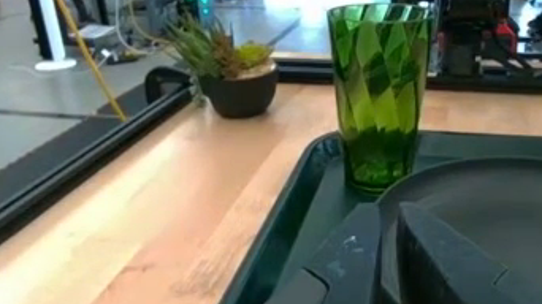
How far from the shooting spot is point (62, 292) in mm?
371

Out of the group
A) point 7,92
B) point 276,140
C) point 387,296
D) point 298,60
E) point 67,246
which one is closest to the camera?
point 387,296

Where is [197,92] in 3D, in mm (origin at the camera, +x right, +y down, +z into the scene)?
(-95, -79, 700)

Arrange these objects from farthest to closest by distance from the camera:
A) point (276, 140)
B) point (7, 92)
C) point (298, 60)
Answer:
point (7, 92)
point (298, 60)
point (276, 140)

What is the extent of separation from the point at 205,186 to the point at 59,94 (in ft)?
10.840

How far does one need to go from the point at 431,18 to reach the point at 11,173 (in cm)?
247.5

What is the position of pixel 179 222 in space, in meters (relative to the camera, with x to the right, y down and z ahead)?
(-0.075, 0.059, 0.448)

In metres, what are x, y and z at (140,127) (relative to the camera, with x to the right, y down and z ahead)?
(-0.149, -0.029, 0.623)

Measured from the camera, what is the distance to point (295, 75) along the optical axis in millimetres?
779

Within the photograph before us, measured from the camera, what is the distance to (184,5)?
4.962 meters

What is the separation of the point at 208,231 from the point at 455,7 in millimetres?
464

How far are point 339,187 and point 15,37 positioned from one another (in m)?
5.231

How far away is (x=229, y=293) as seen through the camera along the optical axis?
0.323 metres

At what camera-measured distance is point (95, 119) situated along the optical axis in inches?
120.42

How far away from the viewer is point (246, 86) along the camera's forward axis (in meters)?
0.633

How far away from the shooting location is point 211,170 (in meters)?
0.532

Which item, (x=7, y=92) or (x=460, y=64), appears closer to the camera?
(x=460, y=64)

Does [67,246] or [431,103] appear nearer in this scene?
[67,246]

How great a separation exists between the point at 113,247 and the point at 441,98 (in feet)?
1.537

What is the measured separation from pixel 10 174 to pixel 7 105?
1.061 metres

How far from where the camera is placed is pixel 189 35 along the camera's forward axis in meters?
0.636

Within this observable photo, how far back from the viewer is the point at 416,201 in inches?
15.78

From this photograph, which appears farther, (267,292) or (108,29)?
(108,29)
